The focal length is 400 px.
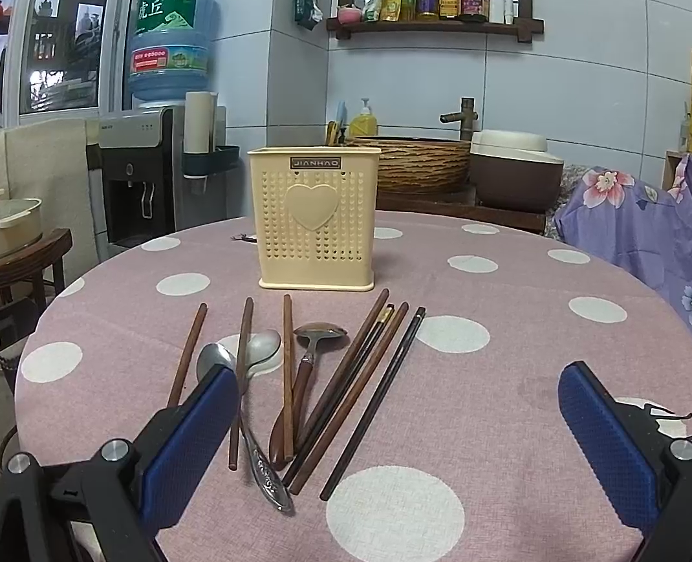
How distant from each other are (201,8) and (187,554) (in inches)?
48.86

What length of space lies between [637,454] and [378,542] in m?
0.144

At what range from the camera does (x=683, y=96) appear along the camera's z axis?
88.1 cm

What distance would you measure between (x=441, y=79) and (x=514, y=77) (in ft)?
0.838

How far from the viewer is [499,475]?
0.196 metres

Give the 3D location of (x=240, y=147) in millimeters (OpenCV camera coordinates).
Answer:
(-333, -402, 1151)

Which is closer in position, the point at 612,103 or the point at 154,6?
the point at 154,6

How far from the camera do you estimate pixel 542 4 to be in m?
0.976

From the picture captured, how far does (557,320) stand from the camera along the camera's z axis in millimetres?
365

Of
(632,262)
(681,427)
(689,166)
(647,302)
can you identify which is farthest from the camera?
(689,166)

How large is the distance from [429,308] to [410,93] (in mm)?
1114

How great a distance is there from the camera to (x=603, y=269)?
1.626ft

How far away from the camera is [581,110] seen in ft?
3.505

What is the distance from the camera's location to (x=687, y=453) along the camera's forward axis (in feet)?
0.173

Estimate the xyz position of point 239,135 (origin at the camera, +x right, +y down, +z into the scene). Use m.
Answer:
(-0.337, -0.439, 1.138)

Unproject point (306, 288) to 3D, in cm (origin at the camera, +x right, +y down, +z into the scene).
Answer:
(-4.5, 0.9, 44.6)

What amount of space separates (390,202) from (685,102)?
1.126m

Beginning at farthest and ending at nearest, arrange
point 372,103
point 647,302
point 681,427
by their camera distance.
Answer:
point 372,103, point 647,302, point 681,427

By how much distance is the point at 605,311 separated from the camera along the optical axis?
374mm

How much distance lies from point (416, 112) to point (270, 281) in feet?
3.530

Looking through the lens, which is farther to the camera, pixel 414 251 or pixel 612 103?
pixel 612 103

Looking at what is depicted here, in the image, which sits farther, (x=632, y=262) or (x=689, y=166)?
(x=689, y=166)

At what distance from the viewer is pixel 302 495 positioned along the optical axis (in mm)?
192
